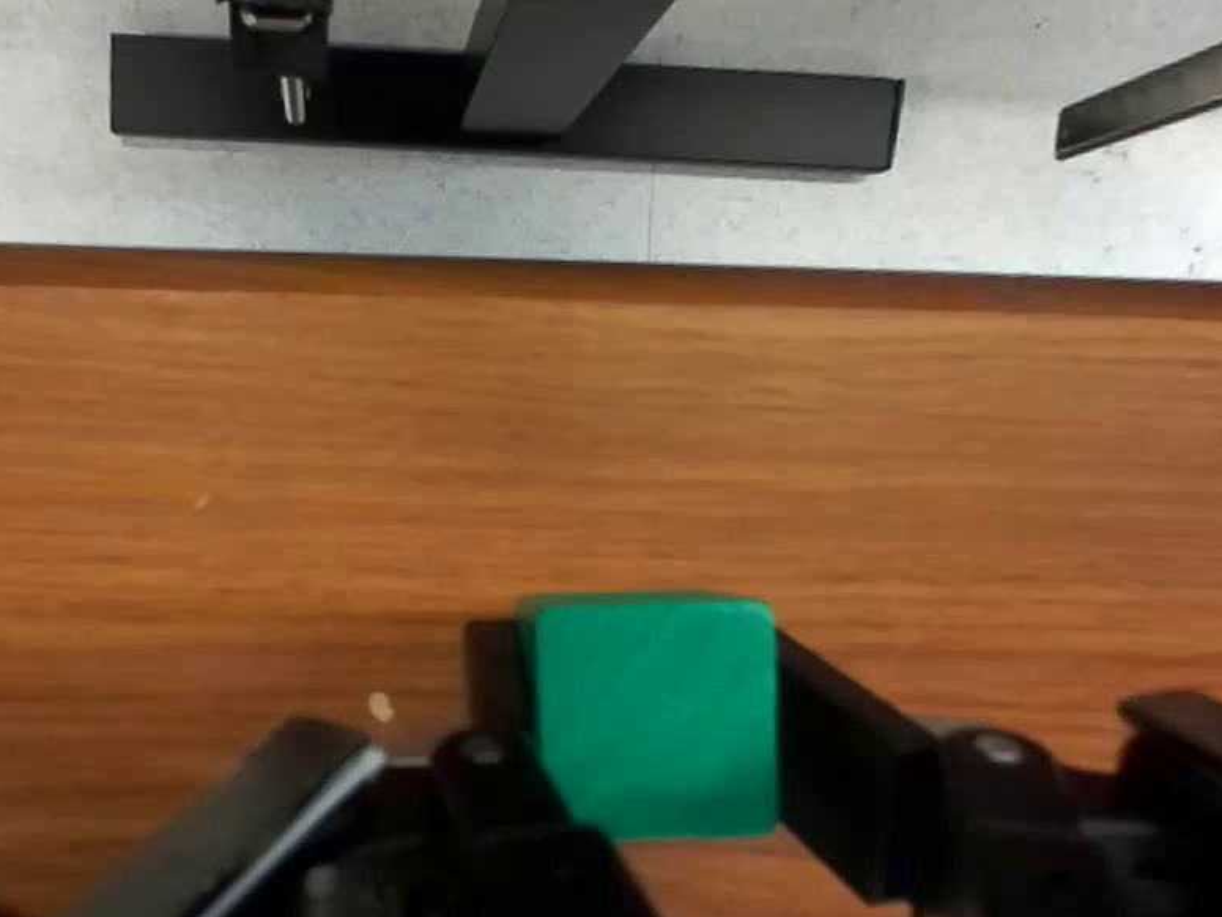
Question: Grasp planning: width of the green cube? A rough figure will do.
Answer: Probably around 3 centimeters.

